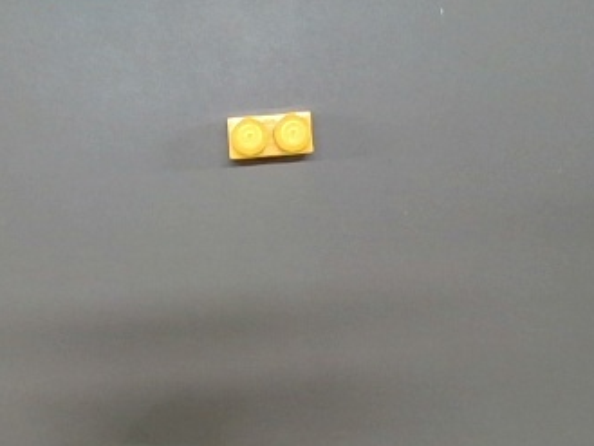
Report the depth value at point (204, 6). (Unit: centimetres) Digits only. 54.9
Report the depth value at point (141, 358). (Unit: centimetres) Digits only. 57.1
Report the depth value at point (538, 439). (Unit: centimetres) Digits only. 61.6
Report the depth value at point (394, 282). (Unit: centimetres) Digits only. 58.8
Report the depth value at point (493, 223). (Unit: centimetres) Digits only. 59.2
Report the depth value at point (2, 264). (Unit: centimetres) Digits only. 55.1
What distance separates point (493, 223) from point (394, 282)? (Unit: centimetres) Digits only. 9.3
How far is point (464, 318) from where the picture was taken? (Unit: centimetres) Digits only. 59.8
